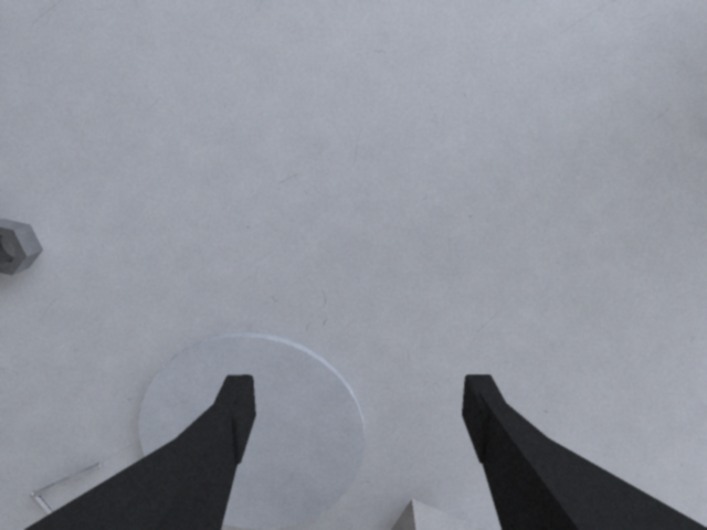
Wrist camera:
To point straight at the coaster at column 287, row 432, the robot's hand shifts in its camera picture down.
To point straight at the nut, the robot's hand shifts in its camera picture up.
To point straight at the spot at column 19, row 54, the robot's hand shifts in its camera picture up.
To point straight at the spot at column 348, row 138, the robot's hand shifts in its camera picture up.
